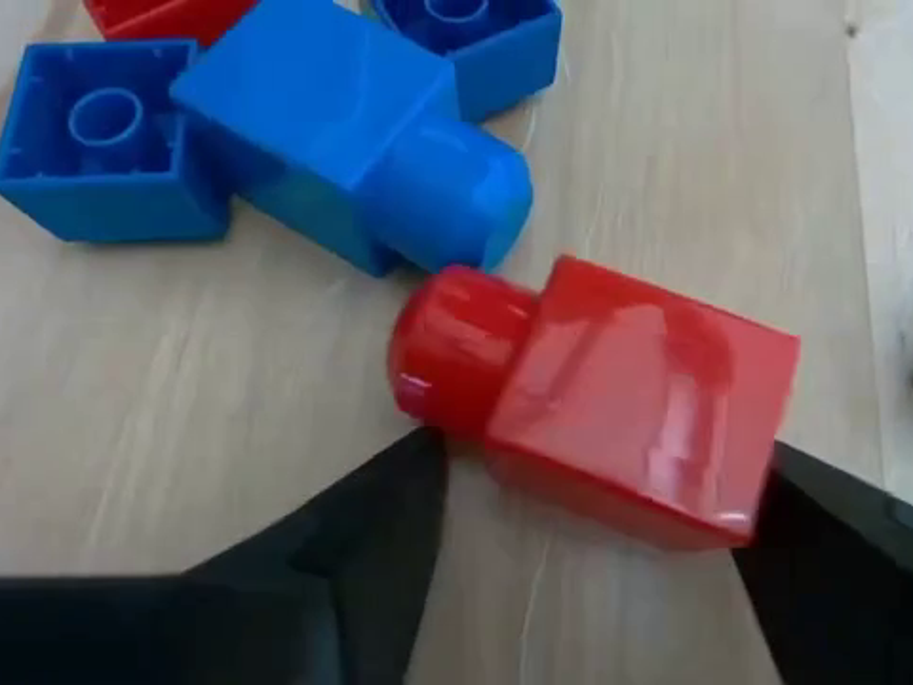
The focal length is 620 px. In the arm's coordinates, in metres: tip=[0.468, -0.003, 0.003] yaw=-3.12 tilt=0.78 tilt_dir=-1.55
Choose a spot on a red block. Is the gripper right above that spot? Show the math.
Red block: pixel (615, 383)
Where the gripper would land: (577, 449)
Offset right in the image ≈ 0.002 m
Offset up in the image ≈ 0.001 m
Image right, in the arm's axes = (cos(yaw), sin(yaw)) = (cos(-3.12), sin(-3.12)) = (-1.000, -0.022)
Image up, in the arm's axes = (-sin(yaw), cos(yaw)) = (0.022, -1.000)
Move = offset right × image right + offset up × image up = 0.002 × (-1.000, -0.022) + 0.001 × (0.022, -1.000) = (-0.002, -0.001) m
Target = tip + move = (0.468, -0.003) + (-0.002, -0.001) = (0.466, -0.004) m
Distance to move = √((-0.002)² + (-0.001)²) = 0.002 m
Lined up (within 0.02 m)? 0.002 < 0.02, so yes
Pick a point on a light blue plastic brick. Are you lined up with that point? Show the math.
Light blue plastic brick: pixel (318, 97)
Where the gripper would land: (577, 449)
Offset right in the image ≈ -0.044 m
Offset up in the image ≈ 0.051 m
Image right, in the arm's axes = (cos(yaw), sin(yaw)) = (cos(-3.12), sin(-3.12)) = (-1.000, -0.022)
Image up, in the arm's axes = (-sin(yaw), cos(yaw)) = (0.022, -1.000)
Move = offset right × image right + offset up × image up = -0.044 × (-1.000, -0.022) + 0.051 × (0.022, -1.000) = (0.045, -0.050) m
Target = tip + move = (0.468, -0.003) + (0.045, -0.050) = (0.513, -0.053) m
Distance to move = √(0.045² + (-0.050)²) = 0.067 m
Lined up (within 0.02 m)? 0.067 ≥ 0.02, so no
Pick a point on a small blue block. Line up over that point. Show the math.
Small blue block: pixel (497, 37)
Where the gripper would land: (577, 449)
Offset right in the image ≈ -0.014 m
Offset up in the image ≈ 0.074 m
Image right, in the arm's axes = (cos(yaw), sin(yaw)) = (cos(-3.12), sin(-3.12)) = (-1.000, -0.022)
Image up, in the arm's axes = (-sin(yaw), cos(yaw)) = (0.022, -1.000)
Move = offset right × image right + offset up × image up = -0.014 × (-1.000, -0.022) + 0.074 × (0.022, -1.000) = (0.016, -0.074) m
Target = tip + move = (0.468, -0.003) + (0.016, -0.074) = (0.484, -0.077) m
Distance to move = √(0.016² + (-0.074)²) = 0.076 m
Lined up before the move (within 0.02 m)? 0.076 ≥ 0.02, so no
